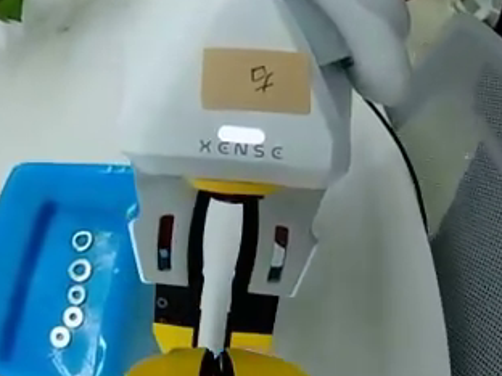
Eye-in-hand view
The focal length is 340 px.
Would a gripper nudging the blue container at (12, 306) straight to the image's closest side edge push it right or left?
left
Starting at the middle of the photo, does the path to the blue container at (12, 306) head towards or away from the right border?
away from
